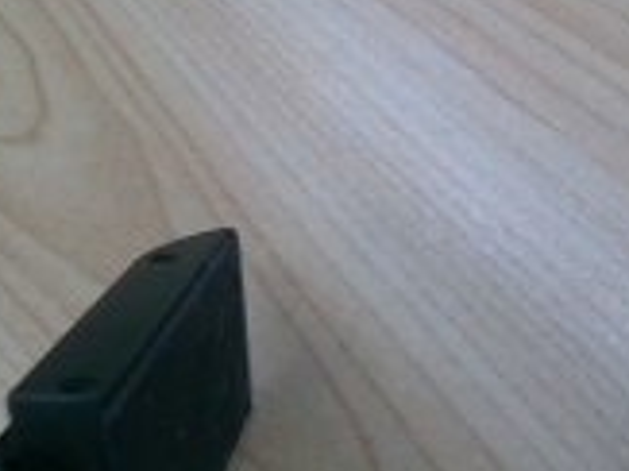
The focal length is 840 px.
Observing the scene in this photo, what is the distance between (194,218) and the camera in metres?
0.123

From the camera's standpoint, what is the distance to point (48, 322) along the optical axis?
118 millimetres

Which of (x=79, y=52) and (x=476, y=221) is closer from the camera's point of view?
(x=476, y=221)

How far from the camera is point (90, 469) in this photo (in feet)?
0.208

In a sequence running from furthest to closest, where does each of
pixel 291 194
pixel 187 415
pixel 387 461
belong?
pixel 291 194 → pixel 387 461 → pixel 187 415

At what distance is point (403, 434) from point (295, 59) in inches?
2.46

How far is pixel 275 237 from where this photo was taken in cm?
12.0

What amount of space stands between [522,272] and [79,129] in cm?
7.0

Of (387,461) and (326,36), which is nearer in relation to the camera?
(387,461)

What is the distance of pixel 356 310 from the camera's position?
113 mm

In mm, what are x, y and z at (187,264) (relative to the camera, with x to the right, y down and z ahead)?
(-12, 3, 85)

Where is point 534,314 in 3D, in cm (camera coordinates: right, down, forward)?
(2.9, 1.1, 10.9)

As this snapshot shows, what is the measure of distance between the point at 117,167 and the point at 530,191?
60mm

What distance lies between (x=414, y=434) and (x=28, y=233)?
61mm

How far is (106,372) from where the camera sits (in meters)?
0.066

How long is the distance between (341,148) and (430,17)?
29 millimetres

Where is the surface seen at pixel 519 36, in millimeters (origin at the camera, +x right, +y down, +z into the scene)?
(33, -32, 132)

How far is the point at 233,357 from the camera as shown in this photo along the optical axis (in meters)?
0.088

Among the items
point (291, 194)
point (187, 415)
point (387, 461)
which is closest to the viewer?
point (187, 415)

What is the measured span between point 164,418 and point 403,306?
48mm

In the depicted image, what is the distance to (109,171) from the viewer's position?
0.129 m

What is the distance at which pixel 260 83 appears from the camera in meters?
0.133
